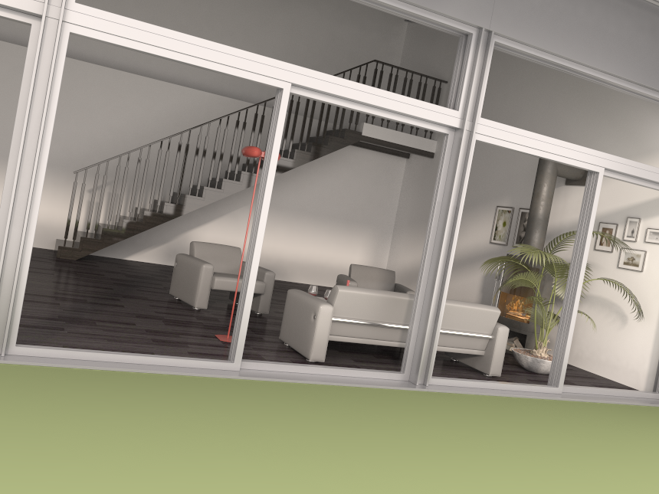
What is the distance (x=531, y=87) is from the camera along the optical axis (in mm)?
10023

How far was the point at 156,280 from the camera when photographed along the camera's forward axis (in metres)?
9.44

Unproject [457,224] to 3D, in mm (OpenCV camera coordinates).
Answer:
(1088, -189, 5722)

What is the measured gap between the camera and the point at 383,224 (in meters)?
13.1

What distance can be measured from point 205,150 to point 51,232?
2.76m

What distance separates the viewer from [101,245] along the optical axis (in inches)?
400

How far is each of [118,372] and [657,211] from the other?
6133 mm

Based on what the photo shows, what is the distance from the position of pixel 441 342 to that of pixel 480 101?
234cm

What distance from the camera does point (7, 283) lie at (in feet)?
14.6

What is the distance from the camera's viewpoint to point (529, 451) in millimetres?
4470

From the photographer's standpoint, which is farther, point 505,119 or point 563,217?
point 505,119

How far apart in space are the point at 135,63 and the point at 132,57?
0.41 feet

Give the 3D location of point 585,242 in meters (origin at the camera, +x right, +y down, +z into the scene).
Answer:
(2.43, -0.04, 6.38)

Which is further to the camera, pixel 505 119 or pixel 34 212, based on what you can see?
pixel 505 119

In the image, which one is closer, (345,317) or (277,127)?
(277,127)

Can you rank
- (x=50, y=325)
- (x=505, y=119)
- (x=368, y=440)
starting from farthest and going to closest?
(x=505, y=119) > (x=50, y=325) > (x=368, y=440)

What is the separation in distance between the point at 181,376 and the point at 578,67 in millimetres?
4376

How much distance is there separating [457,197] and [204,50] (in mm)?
2398

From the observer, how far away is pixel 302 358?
608 centimetres

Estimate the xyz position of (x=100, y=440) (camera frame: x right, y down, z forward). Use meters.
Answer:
(-1.12, 0.95, 3.39)

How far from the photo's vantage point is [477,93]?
5.71m

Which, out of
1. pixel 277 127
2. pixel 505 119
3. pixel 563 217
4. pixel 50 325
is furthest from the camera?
pixel 505 119

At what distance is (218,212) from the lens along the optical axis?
11.8 meters
